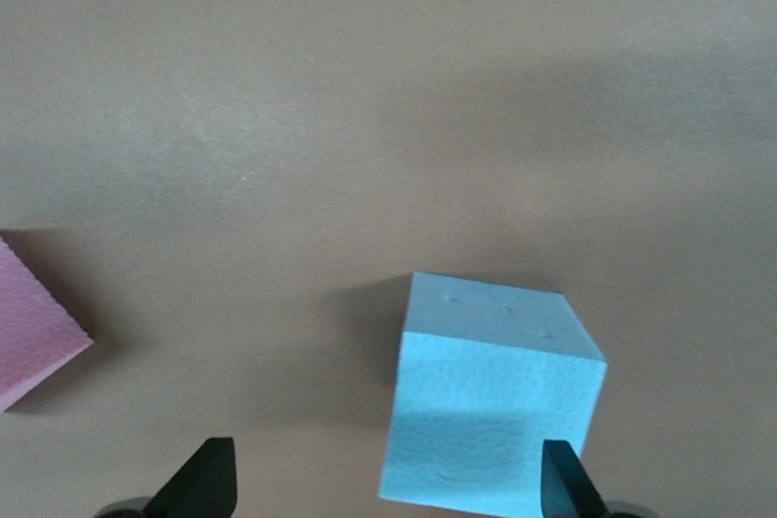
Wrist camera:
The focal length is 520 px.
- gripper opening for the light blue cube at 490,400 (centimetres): 6
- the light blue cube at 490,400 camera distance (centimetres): 15
